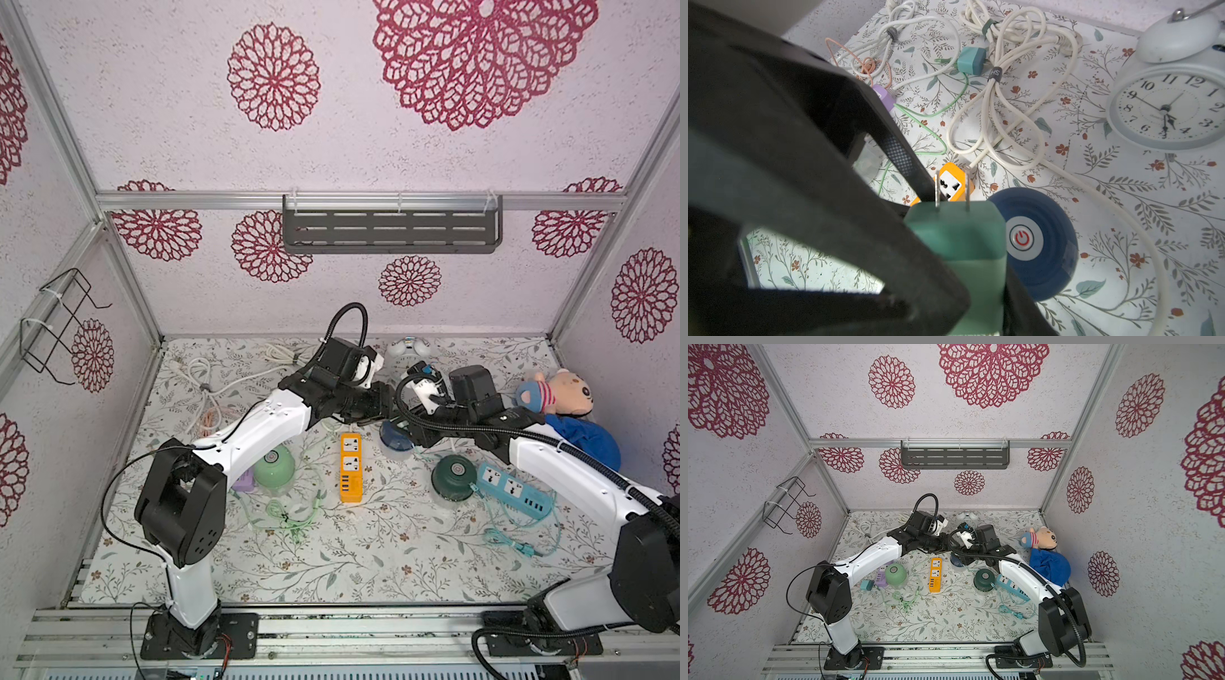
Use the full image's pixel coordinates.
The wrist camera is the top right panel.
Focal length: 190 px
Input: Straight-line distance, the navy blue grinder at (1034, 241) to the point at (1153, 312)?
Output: 175mm
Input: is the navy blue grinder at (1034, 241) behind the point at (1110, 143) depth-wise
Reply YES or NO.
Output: NO
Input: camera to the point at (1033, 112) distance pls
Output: 306mm
